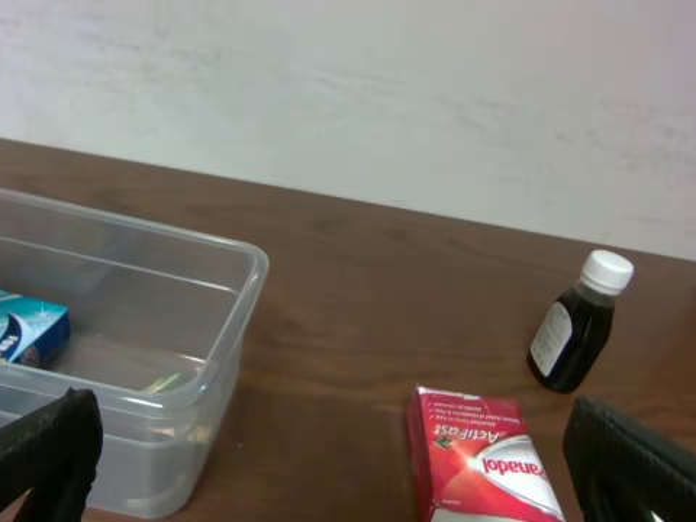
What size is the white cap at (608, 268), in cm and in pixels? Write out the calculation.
True size ≈ 2.9 cm
Edges: (597, 290), (616, 254)
Size in the image = √((616 - 597)² + (290 - 254)²) = 41 px
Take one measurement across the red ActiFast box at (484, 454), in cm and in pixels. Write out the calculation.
True size ≈ 6.9 cm
Edges: (412, 454), (537, 454)
Size in the image = 537 - 412 = 125 px
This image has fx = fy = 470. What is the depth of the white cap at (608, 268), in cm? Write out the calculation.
Depth = focal length × true size / size in the image = 470 × 2.9 / 41 = 33.2 cm
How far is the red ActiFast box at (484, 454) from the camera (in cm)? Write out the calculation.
Depth = focal length × true size / size in the image = 470 × 6.9 / 125 = 25.9 cm
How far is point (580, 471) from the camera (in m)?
0.090
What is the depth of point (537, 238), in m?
0.617
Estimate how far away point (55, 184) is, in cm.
51.0
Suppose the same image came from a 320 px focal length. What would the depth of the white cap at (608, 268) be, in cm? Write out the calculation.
Depth = focal length × true size / size in the image = 320 × 2.9 / 41 = 22.6 cm
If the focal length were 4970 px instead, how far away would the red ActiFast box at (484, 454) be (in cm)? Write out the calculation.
Depth = focal length × true size / size in the image = 4970 × 6.9 / 125 = 274.3 cm
